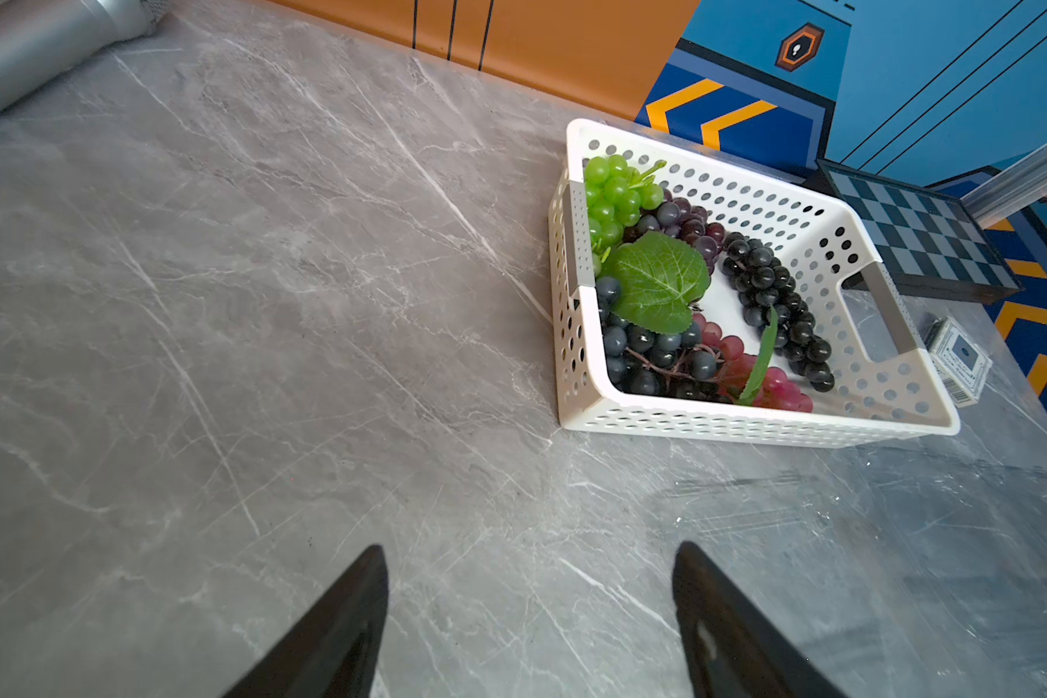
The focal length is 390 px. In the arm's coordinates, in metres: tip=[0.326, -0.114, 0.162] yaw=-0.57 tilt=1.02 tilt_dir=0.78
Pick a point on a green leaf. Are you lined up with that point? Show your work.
Green leaf: pixel (660, 272)
Going straight down, the gripper lands at: (446, 571)
Offset right in the picture ≈ 0.118 m
Offset up in the picture ≈ 0.170 m
Picture right, in the arm's axes = (cos(yaw), sin(yaw)) = (cos(-0.57), sin(-0.57)) = (0.842, -0.540)
Picture up, in the arm's axes = (-sin(yaw), cos(yaw)) = (0.540, 0.842)
Move = offset right · picture right + offset up · picture up = 0.118 · (0.842, -0.540) + 0.170 · (0.540, 0.842) = (0.191, 0.079) m
Goal = tip + move = (0.326, -0.114) + (0.191, 0.079) = (0.517, -0.035) m
Distance to move = √(0.191² + 0.079²) = 0.207 m
Lined up (within 0.02 m)? 0.207 ≥ 0.02, so no
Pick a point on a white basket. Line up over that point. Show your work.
White basket: pixel (889, 398)
Going straight down, the gripper lands at: (446, 571)
Offset right in the picture ≈ 0.335 m
Offset up in the picture ≈ 0.115 m
Picture right, in the arm's axes = (cos(yaw), sin(yaw)) = (cos(-0.57), sin(-0.57)) = (0.842, -0.540)
Picture up, in the arm's axes = (-sin(yaw), cos(yaw)) = (0.540, 0.842)
Move = offset right · picture right + offset up · picture up = 0.335 · (0.842, -0.540) + 0.115 · (0.540, 0.842) = (0.344, -0.084) m
Goal = tip + move = (0.326, -0.114) + (0.344, -0.084) = (0.670, -0.198) m
Distance to move = √(0.344² + (-0.084)²) = 0.354 m
Lined up to begin with (within 0.02 m)? 0.354 ≥ 0.02, so no
